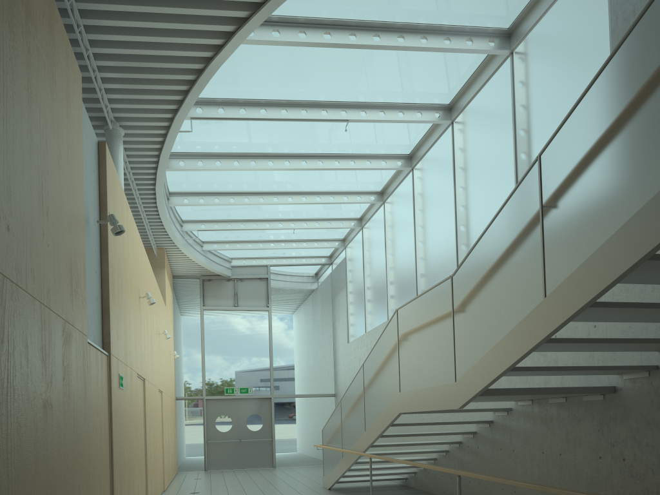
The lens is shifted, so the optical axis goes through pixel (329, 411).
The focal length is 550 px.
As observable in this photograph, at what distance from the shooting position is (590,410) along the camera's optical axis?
5579 mm

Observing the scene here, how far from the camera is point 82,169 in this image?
14.0 ft

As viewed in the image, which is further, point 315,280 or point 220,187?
point 315,280

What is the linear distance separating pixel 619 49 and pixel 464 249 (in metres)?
5.29

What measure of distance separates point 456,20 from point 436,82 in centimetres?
128

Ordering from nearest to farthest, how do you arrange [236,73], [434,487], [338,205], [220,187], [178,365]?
[236,73]
[434,487]
[220,187]
[338,205]
[178,365]

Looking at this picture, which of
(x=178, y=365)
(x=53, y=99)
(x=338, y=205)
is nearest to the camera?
(x=53, y=99)

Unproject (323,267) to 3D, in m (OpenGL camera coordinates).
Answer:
(-0.19, 4.43, -16.80)

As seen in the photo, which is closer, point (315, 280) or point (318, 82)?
point (318, 82)

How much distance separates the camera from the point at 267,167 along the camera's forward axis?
31.4ft

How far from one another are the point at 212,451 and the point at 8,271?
13.7 m

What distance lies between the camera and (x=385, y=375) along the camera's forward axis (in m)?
7.11

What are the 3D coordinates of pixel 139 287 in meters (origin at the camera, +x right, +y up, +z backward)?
(-2.69, 1.75, -7.73)

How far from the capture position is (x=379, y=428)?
7.32 meters

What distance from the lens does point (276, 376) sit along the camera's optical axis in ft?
53.8

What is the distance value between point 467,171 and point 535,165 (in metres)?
4.73

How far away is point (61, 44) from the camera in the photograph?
3.70m

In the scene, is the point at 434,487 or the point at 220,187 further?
the point at 220,187

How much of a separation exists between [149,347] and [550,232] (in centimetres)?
678

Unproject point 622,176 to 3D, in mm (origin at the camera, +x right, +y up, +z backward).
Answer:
(1605, 1287, -3006)

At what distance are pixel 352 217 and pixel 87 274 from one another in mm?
9733

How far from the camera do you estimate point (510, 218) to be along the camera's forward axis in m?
4.11

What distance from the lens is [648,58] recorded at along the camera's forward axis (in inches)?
111
